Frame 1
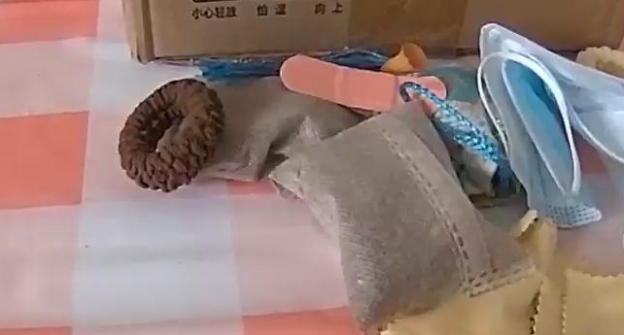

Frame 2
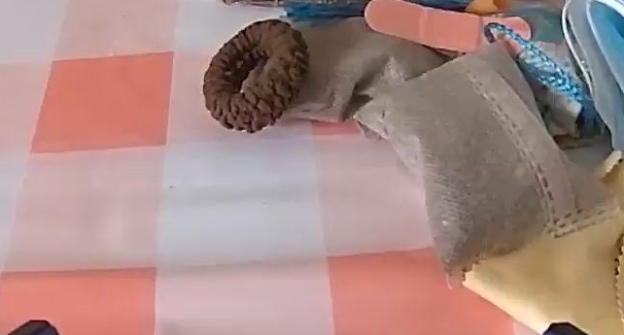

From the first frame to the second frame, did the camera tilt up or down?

down

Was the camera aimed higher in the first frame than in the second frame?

yes

